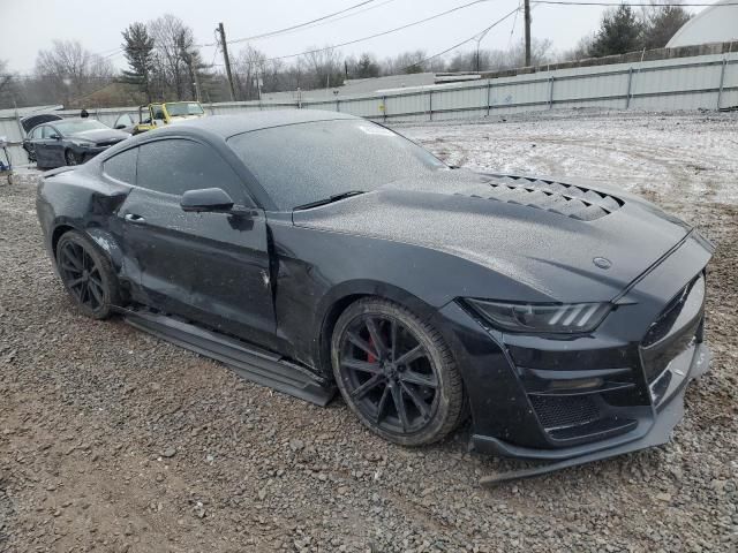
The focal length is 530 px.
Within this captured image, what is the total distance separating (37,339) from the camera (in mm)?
4020

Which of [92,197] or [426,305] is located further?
[92,197]

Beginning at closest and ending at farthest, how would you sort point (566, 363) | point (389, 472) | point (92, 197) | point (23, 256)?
point (566, 363), point (389, 472), point (92, 197), point (23, 256)

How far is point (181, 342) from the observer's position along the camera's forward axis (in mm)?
3592

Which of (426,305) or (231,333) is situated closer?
(426,305)

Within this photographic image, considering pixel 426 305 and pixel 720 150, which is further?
pixel 720 150

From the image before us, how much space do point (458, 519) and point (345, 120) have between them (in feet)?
9.01

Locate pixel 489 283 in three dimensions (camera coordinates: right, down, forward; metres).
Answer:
(0.48, 0.03, 2.11)

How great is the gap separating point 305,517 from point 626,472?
54.1 inches

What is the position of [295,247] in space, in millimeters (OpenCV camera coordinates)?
(-366, -147, 2666)

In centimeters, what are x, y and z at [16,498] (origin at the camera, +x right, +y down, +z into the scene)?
(-160, 101, 242)

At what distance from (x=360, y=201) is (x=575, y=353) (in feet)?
4.57

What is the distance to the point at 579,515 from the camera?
210cm

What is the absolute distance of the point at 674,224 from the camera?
277 centimetres

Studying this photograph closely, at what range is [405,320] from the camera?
2305mm

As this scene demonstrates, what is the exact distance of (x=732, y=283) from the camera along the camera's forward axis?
4070 mm

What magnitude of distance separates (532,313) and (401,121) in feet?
77.8

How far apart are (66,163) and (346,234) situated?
13984 millimetres

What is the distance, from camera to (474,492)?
2.26 m

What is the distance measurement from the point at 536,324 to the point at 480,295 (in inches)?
9.4

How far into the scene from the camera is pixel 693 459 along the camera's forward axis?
2309mm

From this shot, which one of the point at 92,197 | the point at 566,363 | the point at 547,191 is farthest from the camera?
the point at 92,197

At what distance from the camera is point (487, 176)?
337cm
